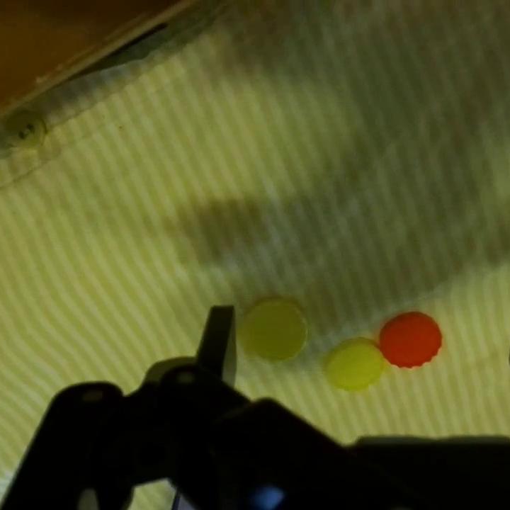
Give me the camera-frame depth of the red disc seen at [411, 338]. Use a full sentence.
In camera coordinates, the red disc seen at [411, 338] has a depth of 266 mm.
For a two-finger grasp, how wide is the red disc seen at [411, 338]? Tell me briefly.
The red disc seen at [411, 338] is roughly 32 mm across.
